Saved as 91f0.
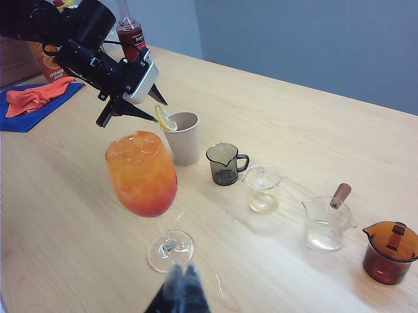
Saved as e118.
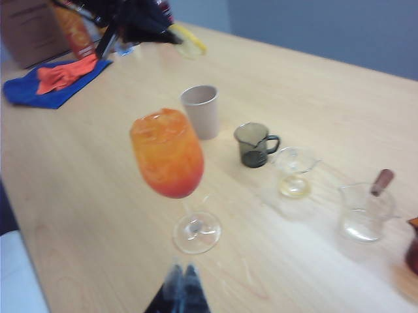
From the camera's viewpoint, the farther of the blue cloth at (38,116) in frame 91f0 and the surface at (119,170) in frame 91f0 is the blue cloth at (38,116) in frame 91f0.
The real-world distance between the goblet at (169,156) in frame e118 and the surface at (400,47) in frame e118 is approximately 1.395 metres.
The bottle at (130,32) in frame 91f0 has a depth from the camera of 1.047 metres.
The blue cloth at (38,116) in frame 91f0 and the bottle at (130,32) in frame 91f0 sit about 0.424 metres from each other.
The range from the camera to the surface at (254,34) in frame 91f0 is 1.683 metres.
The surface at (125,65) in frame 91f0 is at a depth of 0.523 metres.
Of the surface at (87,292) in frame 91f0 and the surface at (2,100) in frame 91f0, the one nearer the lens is the surface at (87,292) in frame 91f0.
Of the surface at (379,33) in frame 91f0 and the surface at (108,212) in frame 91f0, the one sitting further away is the surface at (379,33) in frame 91f0.
